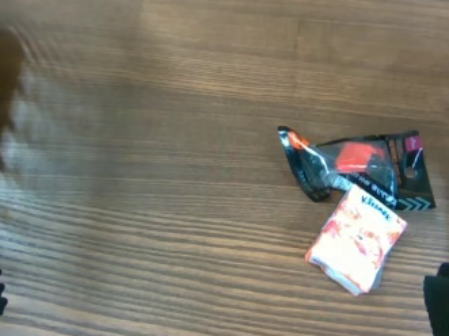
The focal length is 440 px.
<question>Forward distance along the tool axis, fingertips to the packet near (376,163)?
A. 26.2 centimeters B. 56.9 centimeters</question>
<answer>A. 26.2 centimeters</answer>
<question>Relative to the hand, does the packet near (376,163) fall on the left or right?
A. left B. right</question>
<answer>B. right</answer>
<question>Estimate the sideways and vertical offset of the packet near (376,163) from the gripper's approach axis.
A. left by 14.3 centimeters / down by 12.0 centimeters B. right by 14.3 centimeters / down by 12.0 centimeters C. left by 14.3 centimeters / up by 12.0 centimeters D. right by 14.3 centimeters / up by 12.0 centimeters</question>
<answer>B. right by 14.3 centimeters / down by 12.0 centimeters</answer>
